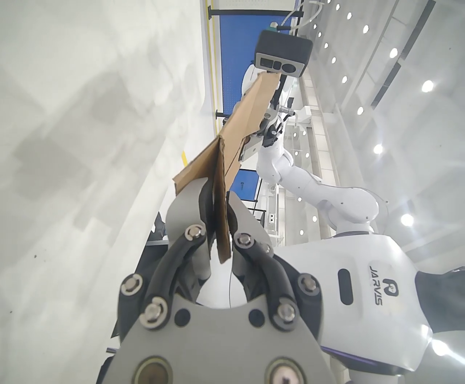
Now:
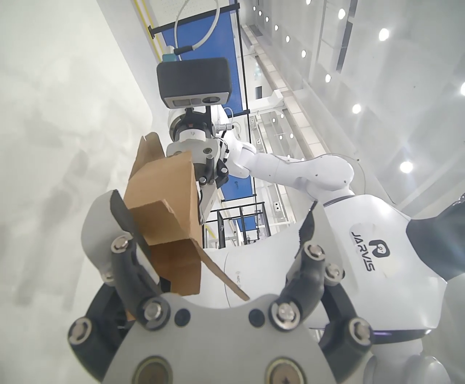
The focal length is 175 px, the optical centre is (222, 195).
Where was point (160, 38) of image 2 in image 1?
[216, 21]
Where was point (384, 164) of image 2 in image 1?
[387, 210]
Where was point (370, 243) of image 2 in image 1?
[383, 281]
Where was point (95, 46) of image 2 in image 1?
[184, 14]
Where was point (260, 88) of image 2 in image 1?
[292, 99]
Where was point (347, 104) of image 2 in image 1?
[371, 141]
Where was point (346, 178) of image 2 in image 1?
[369, 214]
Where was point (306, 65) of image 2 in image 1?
[343, 91]
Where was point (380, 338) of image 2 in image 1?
[365, 366]
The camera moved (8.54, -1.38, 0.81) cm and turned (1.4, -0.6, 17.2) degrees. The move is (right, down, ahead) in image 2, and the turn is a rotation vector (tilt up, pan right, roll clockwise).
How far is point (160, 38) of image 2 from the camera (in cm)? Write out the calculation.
In image 1: (216, 21)
Lens distortion: too large to triangulate
Depth by eye ~ 224.0 cm
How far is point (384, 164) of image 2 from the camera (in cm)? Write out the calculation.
In image 1: (387, 210)
Lens distortion: too large to triangulate
Depth by eye ~ 367.5 cm
